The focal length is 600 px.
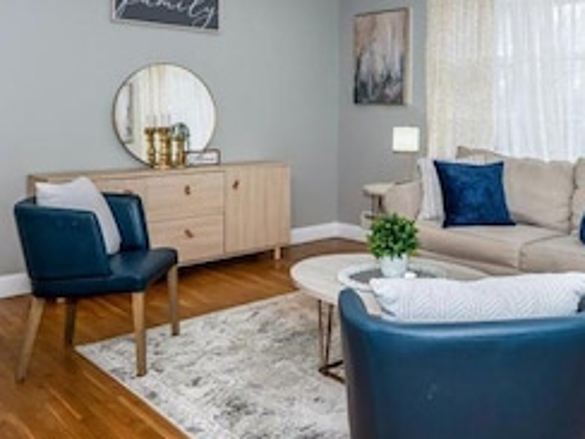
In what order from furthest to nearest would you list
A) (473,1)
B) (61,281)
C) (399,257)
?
(473,1) > (61,281) > (399,257)

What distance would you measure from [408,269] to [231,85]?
3.15m

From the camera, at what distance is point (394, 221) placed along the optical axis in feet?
9.05

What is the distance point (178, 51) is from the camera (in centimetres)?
519

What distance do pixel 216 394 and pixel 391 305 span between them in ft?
5.73

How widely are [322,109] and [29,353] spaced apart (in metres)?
3.63

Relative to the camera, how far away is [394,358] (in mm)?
1375

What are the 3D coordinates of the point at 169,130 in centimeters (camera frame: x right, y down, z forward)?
(-96, -78, 521)

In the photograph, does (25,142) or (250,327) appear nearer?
(250,327)

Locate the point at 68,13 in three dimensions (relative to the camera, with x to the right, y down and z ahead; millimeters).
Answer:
(-1611, -1568, 4689)

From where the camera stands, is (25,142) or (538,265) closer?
(538,265)

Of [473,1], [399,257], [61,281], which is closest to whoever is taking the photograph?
[399,257]

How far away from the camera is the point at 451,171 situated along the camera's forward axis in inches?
159

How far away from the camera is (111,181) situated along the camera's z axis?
4596mm

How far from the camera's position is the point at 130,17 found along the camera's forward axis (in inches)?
194

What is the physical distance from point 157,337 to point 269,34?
3061 millimetres

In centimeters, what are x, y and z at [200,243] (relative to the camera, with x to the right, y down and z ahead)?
(-66, 14, 506)

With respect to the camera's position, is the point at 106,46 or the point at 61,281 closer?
the point at 61,281

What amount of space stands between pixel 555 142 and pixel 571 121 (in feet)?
0.70

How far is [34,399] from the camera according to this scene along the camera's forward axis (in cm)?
314

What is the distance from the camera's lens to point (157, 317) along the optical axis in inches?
162

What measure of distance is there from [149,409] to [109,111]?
8.98ft

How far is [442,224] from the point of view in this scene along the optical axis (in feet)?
13.3
